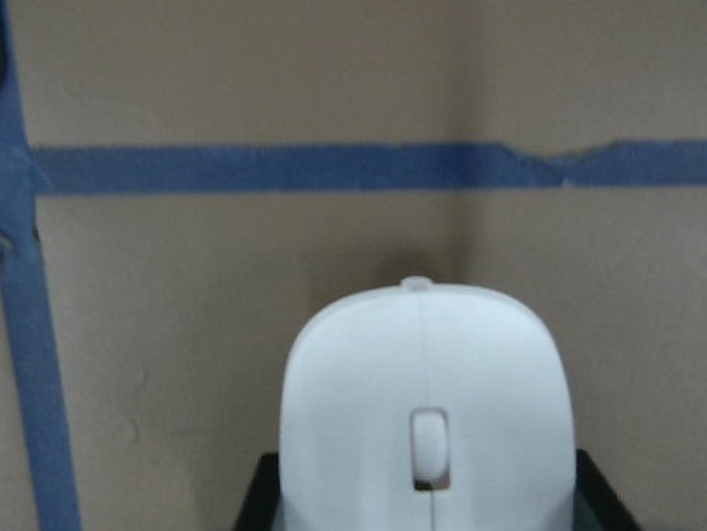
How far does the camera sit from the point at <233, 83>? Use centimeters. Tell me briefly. The distance from the camera to the point at <233, 83> is 14cm.
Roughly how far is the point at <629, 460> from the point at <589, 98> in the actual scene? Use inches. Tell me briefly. Measured point to point, the point at <629, 460> and the point at <589, 98> are 4in apart.
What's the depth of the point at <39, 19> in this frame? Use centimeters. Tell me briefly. The camera is separated from the point at <39, 19> by 13cm.
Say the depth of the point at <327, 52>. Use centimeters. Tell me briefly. Seen from the camera, the point at <327, 52> lies at a depth of 14cm.
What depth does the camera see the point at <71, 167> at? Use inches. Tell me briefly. Along the camera's viewing axis, the point at <71, 167> is 6in out.
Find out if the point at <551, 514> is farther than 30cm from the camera No.
